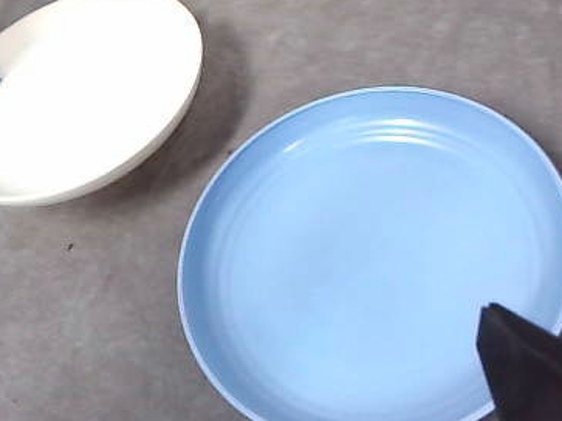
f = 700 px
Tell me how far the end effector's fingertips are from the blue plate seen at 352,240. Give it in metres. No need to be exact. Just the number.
0.26
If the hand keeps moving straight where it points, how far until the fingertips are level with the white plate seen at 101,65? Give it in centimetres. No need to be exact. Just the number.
40
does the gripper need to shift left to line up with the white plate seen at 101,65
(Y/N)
Y.
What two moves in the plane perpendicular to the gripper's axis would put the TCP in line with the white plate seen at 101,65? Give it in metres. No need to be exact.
0.09 to the left, 0.05 down
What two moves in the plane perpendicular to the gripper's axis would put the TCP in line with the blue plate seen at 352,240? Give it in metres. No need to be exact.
0.07 to the right, 0.10 down
